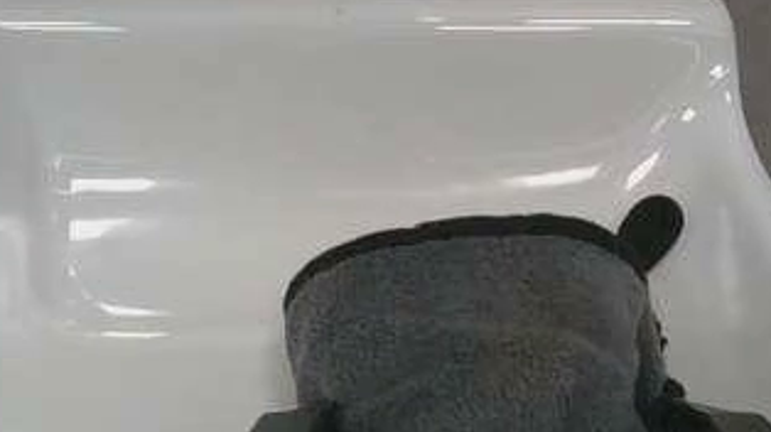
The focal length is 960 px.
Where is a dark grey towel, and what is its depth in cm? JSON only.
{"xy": [482, 349], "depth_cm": 19.8}
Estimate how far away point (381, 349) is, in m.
0.203
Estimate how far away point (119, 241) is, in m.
0.292
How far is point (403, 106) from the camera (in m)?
0.299
